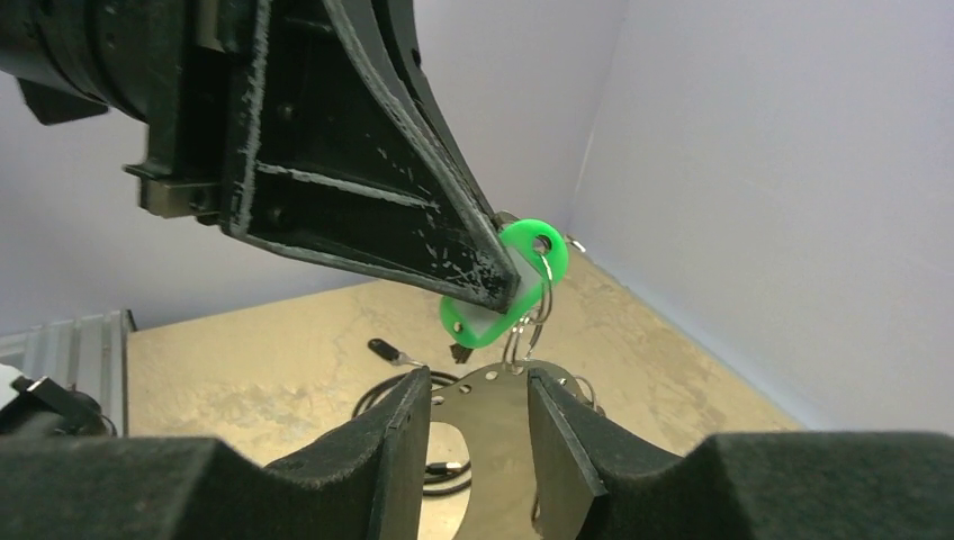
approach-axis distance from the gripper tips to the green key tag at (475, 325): 10 mm.
